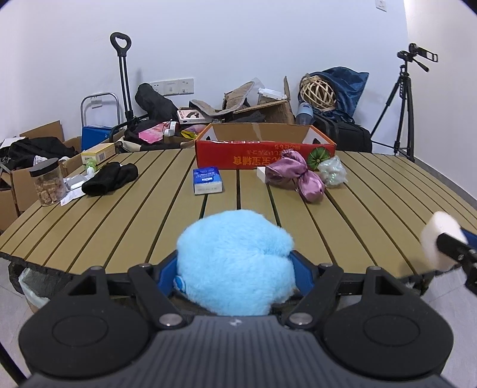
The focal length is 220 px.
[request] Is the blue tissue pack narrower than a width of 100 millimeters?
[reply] yes
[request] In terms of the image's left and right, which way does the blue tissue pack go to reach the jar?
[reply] left
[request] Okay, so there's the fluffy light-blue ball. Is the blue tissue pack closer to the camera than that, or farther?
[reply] farther
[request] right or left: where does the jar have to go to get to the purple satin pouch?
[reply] right
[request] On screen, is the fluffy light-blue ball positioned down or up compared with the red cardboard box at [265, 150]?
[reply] down
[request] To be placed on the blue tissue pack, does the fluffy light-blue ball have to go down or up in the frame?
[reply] up
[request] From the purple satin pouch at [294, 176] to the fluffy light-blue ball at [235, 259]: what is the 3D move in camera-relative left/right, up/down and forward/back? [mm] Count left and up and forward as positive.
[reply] (+107, -77, -284)
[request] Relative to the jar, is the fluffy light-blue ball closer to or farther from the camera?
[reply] closer
